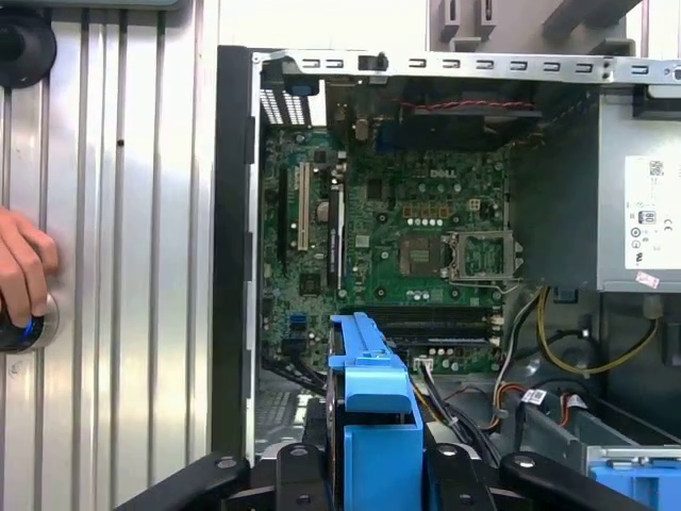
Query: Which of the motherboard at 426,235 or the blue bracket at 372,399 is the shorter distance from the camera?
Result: The blue bracket
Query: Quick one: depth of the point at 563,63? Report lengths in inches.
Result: 10.7 inches
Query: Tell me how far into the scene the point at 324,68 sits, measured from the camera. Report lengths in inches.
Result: 10.6 inches
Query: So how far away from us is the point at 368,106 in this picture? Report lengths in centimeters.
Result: 36.1 centimeters
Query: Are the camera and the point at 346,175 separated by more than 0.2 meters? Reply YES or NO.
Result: YES
